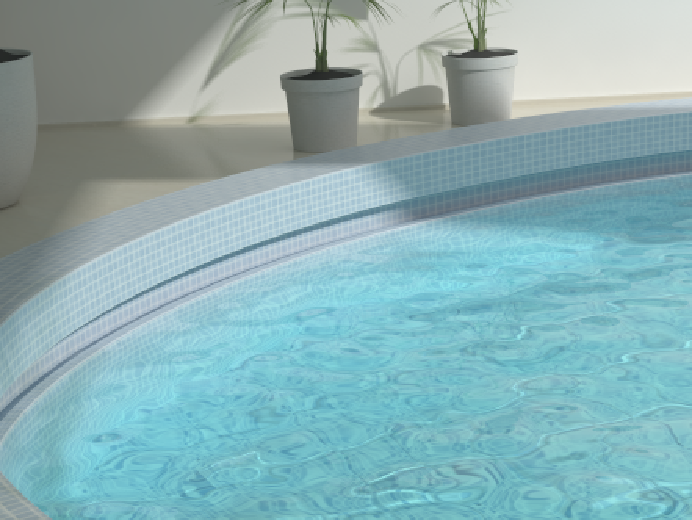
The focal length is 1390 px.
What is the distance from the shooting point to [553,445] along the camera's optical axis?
13.2ft

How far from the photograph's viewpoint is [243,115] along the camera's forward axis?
7.87m

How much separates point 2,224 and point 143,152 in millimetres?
1422

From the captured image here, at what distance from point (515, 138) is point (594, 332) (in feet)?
6.39

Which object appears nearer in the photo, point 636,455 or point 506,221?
point 636,455

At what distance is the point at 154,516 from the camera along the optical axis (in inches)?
146

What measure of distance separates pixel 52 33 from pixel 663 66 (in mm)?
3440

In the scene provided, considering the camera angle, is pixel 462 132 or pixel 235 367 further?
pixel 462 132

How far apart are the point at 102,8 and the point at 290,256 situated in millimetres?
2426

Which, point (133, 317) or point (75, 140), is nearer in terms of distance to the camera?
point (133, 317)

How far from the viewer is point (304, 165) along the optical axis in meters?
6.24

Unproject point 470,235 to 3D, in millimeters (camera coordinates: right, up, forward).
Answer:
(561, 109, 6244)

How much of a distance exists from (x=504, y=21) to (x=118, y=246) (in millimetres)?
3480

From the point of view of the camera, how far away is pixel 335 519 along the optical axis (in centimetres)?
364

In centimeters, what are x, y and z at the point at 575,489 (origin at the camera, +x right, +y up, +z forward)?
(62, -62, 374)

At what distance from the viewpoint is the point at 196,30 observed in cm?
775

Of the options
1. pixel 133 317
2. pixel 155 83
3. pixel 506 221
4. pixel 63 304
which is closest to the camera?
pixel 63 304

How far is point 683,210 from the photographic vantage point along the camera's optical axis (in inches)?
256

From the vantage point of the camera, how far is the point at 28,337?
4.48m

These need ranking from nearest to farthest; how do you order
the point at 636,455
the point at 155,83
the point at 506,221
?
the point at 636,455 < the point at 506,221 < the point at 155,83

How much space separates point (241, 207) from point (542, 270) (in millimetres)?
1258

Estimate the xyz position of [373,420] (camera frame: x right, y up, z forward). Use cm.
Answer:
(8, -49, 426)

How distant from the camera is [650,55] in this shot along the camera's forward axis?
7.87 meters
